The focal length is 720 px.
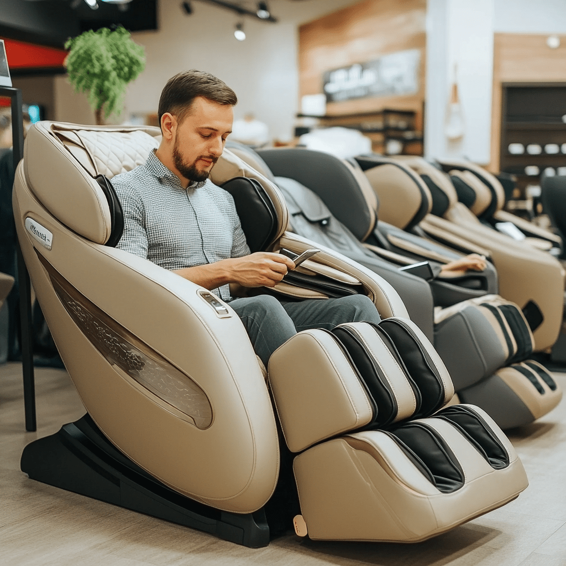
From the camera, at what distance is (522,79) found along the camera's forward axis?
8281 millimetres

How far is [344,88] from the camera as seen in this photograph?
9.49 meters

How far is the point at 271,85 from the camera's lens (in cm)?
1053

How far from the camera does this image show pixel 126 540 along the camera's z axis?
5.63 ft

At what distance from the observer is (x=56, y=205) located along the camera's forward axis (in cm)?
188

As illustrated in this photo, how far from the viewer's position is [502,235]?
3885 millimetres

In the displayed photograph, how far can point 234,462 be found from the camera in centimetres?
159

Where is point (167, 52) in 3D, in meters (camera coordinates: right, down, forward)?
(-1.82, -3.62, 11.25)

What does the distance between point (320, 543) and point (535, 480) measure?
2.62 feet

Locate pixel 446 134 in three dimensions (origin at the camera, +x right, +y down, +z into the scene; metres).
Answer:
(1.82, -1.66, 7.97)

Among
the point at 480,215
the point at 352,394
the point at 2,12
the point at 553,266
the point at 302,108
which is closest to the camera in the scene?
the point at 352,394

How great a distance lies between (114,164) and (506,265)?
2.24 meters

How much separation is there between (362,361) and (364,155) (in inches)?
104

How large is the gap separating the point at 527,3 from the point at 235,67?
4383 mm

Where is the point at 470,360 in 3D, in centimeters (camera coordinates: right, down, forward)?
(67, 28, 255)

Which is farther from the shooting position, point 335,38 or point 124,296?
point 335,38

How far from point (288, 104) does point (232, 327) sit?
9.22 m

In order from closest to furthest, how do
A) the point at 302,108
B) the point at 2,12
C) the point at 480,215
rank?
the point at 480,215, the point at 2,12, the point at 302,108

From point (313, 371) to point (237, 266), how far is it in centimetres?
38

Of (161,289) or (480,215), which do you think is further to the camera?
(480,215)

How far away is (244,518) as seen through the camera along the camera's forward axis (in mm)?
1697

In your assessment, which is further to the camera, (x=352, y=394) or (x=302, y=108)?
(x=302, y=108)

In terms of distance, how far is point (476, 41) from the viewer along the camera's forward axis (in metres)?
7.80
